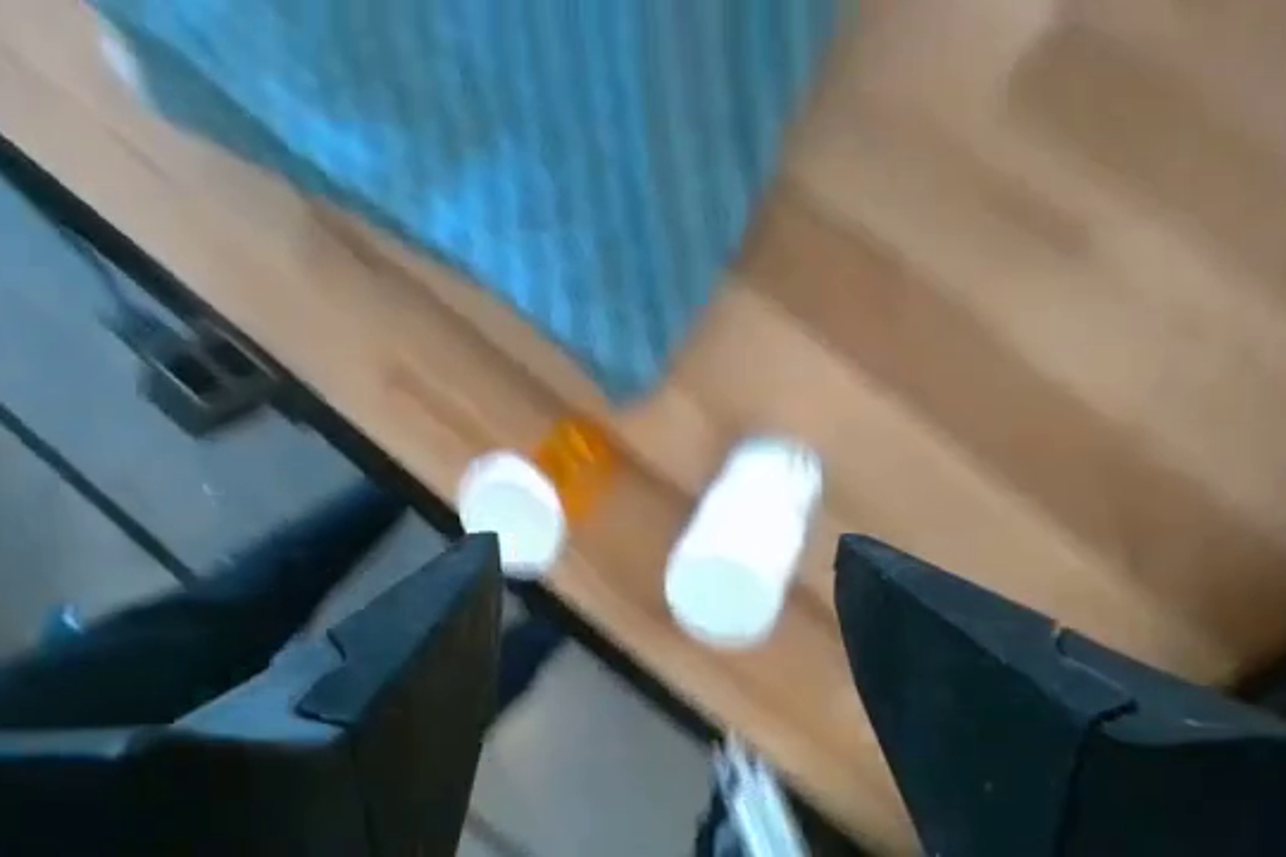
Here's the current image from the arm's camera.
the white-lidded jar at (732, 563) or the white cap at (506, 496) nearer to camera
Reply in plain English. The white-lidded jar, it seems.
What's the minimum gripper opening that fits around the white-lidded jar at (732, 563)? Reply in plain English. 0.039 meters or so.
